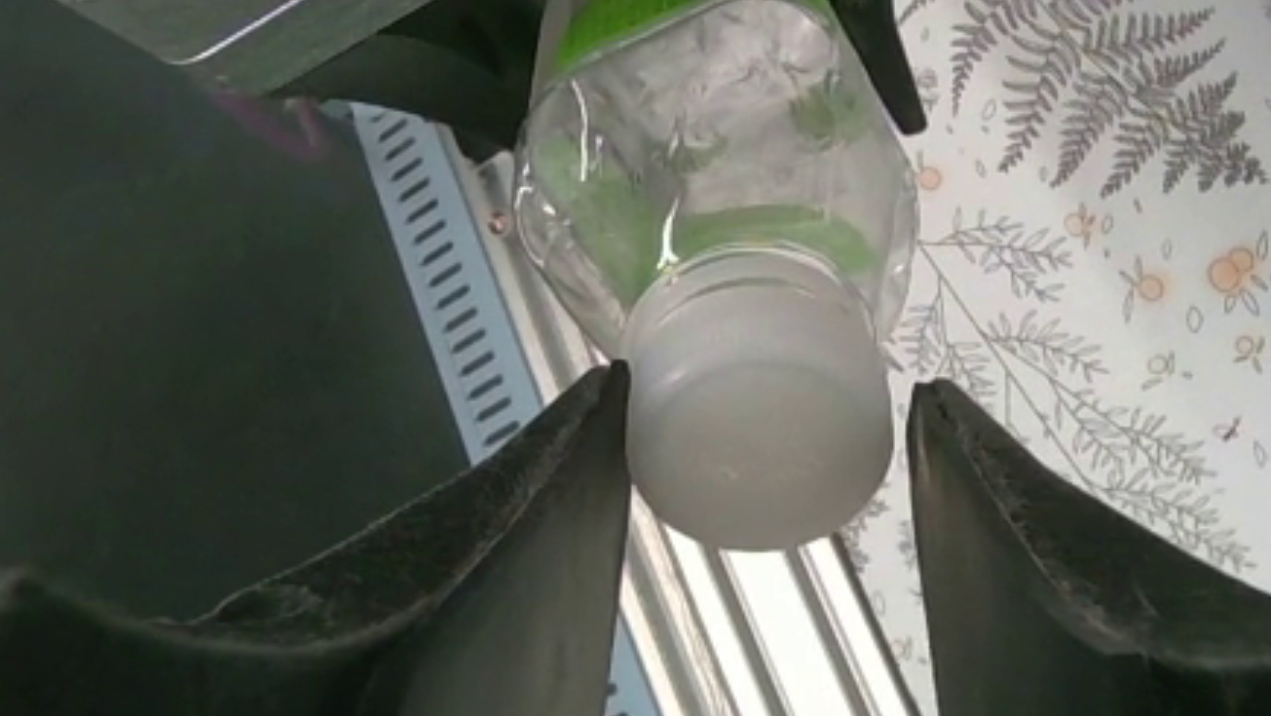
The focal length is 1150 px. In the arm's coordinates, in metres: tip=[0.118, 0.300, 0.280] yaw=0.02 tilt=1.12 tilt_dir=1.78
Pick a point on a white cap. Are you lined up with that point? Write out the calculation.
White cap: pixel (761, 419)
Spot straight below the gripper: (769, 394)
Error right in the picture ~ 0.004 m
Error up in the picture ~ -0.004 m
Picture right, in the arm's axes = (cos(yaw), sin(yaw)) = (cos(0.02), sin(0.02)) = (1.000, 0.020)
Picture up, in the arm's axes = (-sin(yaw), cos(yaw)) = (-0.020, 1.000)
Move = error right * picture right + error up * picture up = 0.004 * (1.000, 0.020) + (-0.004) * (-0.020, 1.000) = (0.004, -0.004) m
Goal = tip + move = (0.118, 0.300) + (0.004, -0.004) = (0.122, 0.296) m
Length of the move = sqrt(0.004**2 + (-0.004)**2) = 0.006 m
Lined up (within 0.02 m)? 0.006 < 0.02, so yes
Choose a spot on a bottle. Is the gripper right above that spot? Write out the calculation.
Bottle: pixel (714, 179)
Spot straight below the gripper: (769, 394)
Error right in the picture ~ -0.009 m
Error up in the picture ~ 0.030 m
Picture right, in the arm's axes = (cos(yaw), sin(yaw)) = (cos(0.02), sin(0.02)) = (1.000, 0.020)
Picture up, in the arm's axes = (-sin(yaw), cos(yaw)) = (-0.020, 1.000)
Move = error right * picture right + error up * picture up = -0.009 * (1.000, 0.020) + 0.030 * (-0.020, 1.000) = (-0.010, 0.030) m
Goal = tip + move = (0.118, 0.300) + (-0.010, 0.030) = (0.108, 0.330) m
Length of the move = sqrt((-0.010)**2 + 0.030**2) = 0.032 m
Lined up (within 0.02 m)? 0.032 >= 0.02, so no
